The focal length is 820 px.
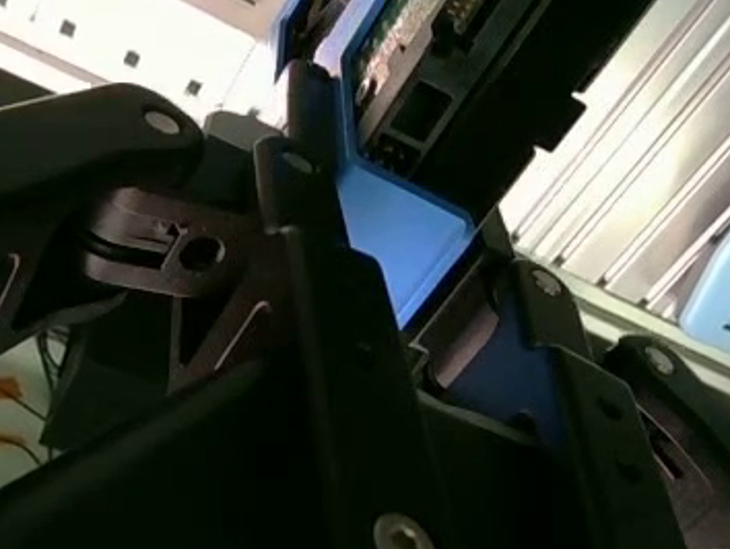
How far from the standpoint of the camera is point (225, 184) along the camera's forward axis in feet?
0.371

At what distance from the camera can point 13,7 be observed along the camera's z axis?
17.44 inches

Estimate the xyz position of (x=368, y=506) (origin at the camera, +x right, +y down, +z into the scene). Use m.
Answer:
(0.000, 0.020, 0.071)

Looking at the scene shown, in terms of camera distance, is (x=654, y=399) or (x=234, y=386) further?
(x=654, y=399)

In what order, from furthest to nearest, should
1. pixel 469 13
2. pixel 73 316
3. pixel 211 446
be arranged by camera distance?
pixel 469 13, pixel 73 316, pixel 211 446

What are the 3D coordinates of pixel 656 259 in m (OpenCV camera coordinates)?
(0.204, -0.012, 0.585)

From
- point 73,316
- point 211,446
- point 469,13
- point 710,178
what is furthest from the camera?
point 710,178

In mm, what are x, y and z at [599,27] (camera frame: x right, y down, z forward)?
(35, -37, 123)

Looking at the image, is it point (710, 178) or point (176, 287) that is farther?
point (710, 178)

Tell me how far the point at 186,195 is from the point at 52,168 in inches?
0.81

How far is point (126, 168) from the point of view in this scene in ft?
0.323

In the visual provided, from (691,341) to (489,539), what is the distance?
0.599 m

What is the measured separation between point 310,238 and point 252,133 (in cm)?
3.7

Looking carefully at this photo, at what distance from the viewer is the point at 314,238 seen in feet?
0.325

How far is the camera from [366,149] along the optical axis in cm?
13.6

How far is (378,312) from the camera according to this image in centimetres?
9.4

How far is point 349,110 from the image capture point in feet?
0.476

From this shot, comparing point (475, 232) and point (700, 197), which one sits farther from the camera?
point (700, 197)

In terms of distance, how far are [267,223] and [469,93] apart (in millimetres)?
45

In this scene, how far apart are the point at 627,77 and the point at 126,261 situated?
0.454 meters

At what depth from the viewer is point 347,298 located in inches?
3.67

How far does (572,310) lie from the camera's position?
0.419 ft
